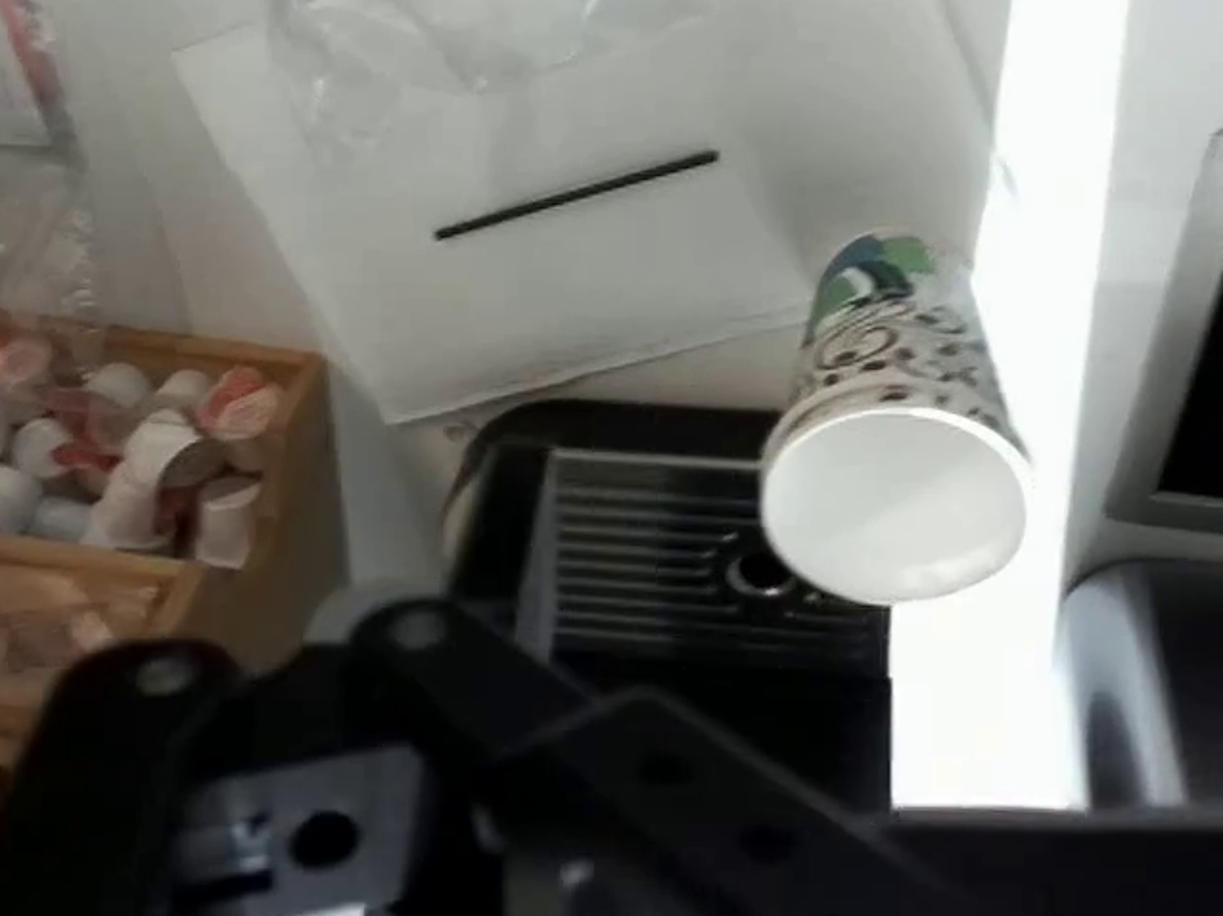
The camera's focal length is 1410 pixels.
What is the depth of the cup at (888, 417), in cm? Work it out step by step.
Real span ≈ 6.9 cm
Endpoints: (783, 417), (1007, 417)
Span in pixels = 1007 - 783 = 224 px
Distance = focal length * real span / span in pixels = 1410 * 6.9 / 224 = 43.4 cm
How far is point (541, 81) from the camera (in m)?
0.518
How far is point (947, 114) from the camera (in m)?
0.502
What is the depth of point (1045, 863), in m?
0.092
